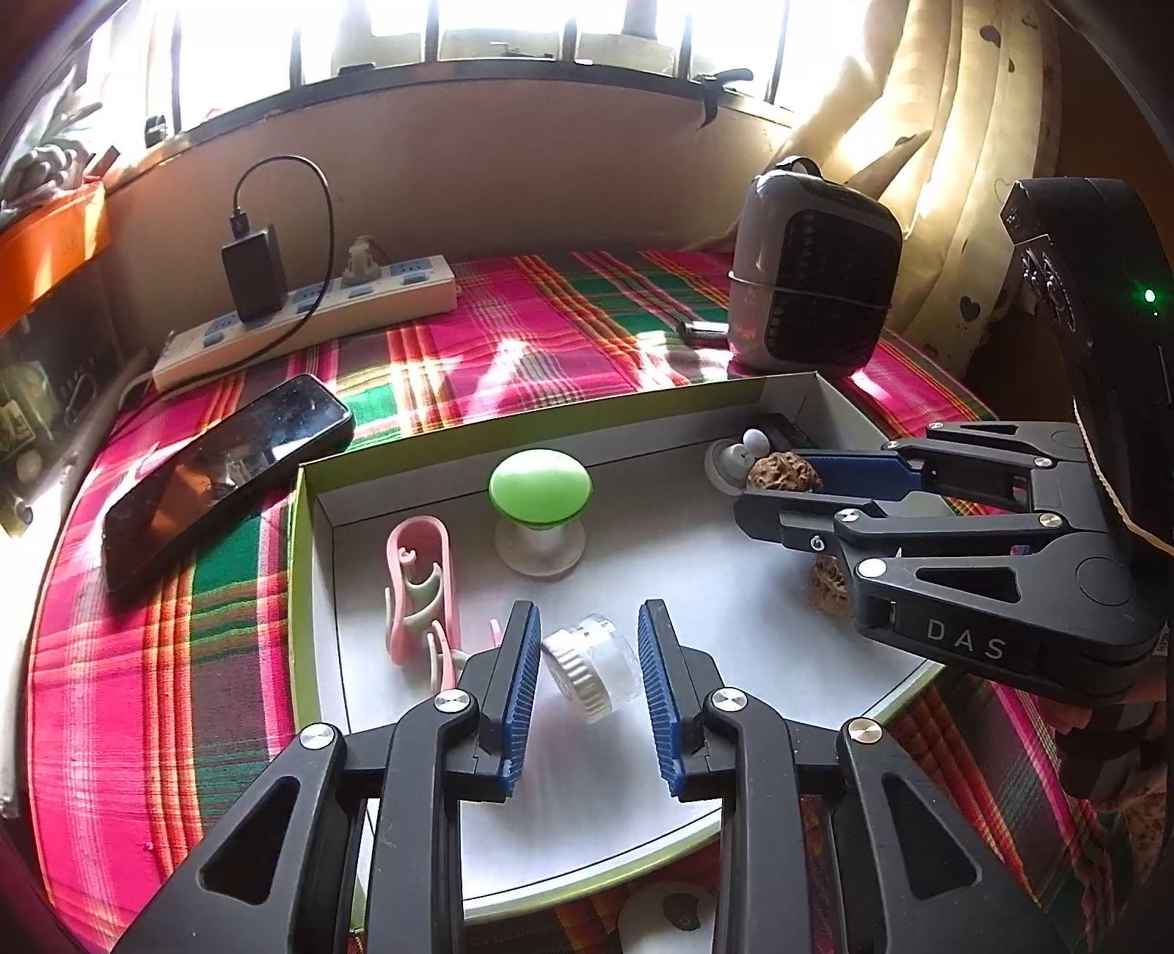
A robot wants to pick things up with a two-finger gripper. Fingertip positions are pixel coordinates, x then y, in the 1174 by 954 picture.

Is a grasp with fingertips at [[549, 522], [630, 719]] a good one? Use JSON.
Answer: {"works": false, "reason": "misses"}

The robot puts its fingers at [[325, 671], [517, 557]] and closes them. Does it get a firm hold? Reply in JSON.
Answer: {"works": false, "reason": "blocked"}

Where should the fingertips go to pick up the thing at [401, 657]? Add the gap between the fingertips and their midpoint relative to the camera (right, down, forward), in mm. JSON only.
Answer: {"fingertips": [[369, 627], [483, 591]], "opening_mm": 41, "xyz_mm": [-53, 37, 140]}

